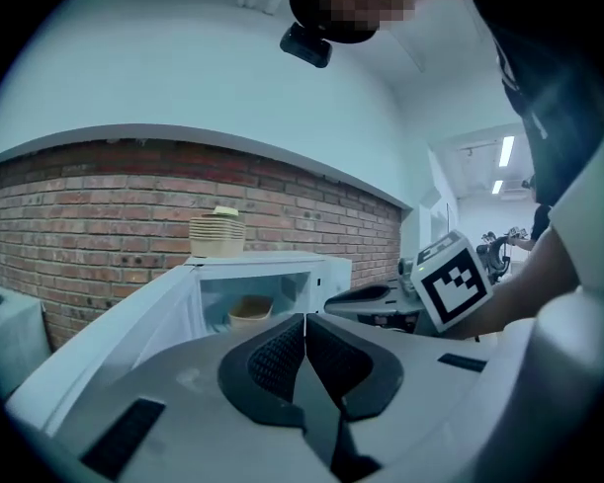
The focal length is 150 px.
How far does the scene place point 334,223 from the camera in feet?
2.697

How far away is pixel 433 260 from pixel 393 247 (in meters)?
1.305

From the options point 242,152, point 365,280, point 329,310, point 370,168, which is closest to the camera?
point 329,310

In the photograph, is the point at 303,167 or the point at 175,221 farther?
the point at 303,167

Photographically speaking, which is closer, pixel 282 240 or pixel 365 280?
pixel 282 240

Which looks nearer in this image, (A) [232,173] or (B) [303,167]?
(A) [232,173]

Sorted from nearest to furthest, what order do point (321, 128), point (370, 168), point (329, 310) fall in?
1. point (329, 310)
2. point (321, 128)
3. point (370, 168)

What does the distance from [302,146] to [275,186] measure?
206 mm

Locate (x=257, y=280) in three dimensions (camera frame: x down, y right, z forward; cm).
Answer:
(14.4, -16.6, 53.4)

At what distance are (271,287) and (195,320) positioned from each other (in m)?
0.354

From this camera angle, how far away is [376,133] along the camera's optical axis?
854mm

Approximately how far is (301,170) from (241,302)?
2.094ft

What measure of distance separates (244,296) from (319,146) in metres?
0.686

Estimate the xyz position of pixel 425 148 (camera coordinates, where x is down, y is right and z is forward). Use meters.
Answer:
(-0.861, 1.140, 1.013)

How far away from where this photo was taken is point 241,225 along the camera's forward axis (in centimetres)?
38.9

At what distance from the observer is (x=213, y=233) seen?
0.303 m

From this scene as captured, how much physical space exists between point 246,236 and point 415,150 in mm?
1631

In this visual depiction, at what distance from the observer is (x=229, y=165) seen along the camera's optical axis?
20.77 inches

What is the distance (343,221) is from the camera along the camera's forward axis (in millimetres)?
859

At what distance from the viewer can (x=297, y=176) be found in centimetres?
69.0

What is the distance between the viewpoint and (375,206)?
3.385 feet

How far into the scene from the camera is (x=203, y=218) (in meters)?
0.296

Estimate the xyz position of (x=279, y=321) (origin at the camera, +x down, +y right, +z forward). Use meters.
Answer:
(0.055, -0.015, 0.094)
